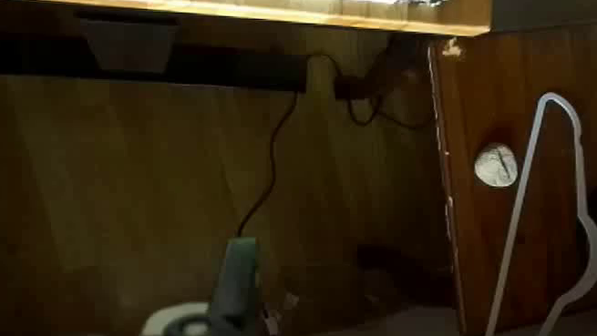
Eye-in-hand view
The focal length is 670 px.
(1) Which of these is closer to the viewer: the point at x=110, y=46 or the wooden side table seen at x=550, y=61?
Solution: The point at x=110, y=46 sits closer.
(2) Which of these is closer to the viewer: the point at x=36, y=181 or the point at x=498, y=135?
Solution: The point at x=498, y=135 sits closer.
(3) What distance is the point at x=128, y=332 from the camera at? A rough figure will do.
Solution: I'd say 1.3 meters.
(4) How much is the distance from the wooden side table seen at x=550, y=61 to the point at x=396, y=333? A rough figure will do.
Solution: Estimated: 0.6 meters.
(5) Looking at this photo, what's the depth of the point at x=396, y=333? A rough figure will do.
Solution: The camera is 1.3 meters from the point at x=396, y=333.
